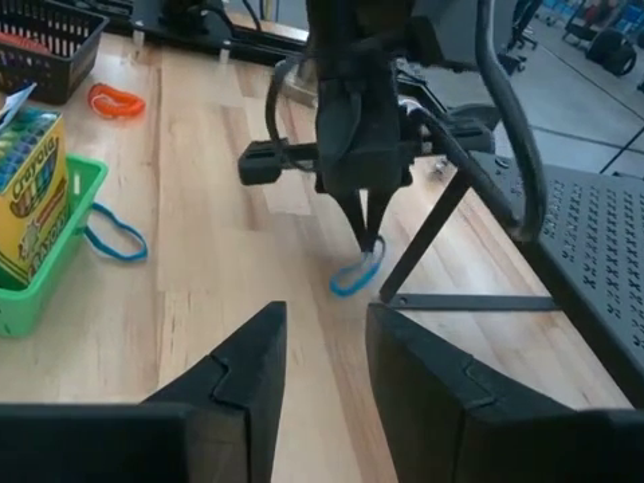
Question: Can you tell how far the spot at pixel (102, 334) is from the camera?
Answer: The depth is 248mm.

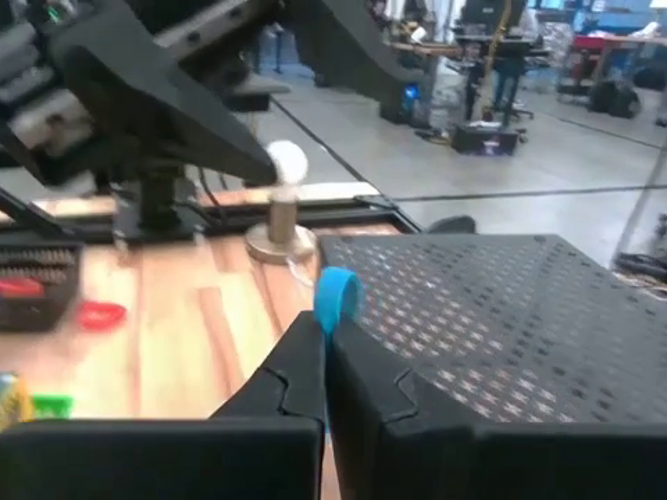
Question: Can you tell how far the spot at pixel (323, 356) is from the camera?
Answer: The depth is 81mm.

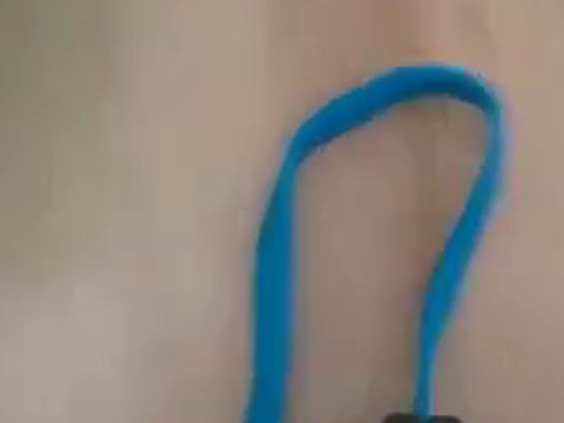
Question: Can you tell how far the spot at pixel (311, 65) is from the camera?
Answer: The depth is 125mm.

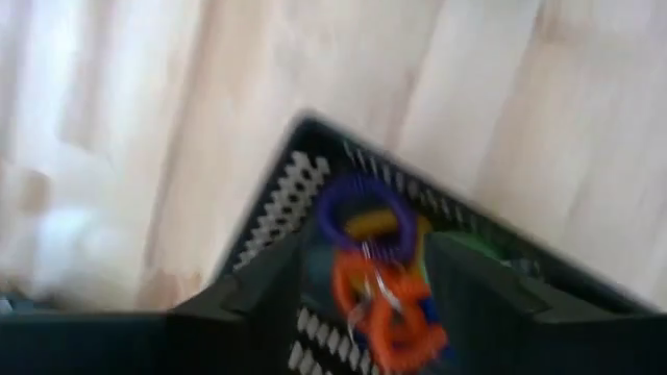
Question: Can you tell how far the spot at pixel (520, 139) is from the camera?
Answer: The depth is 173mm.

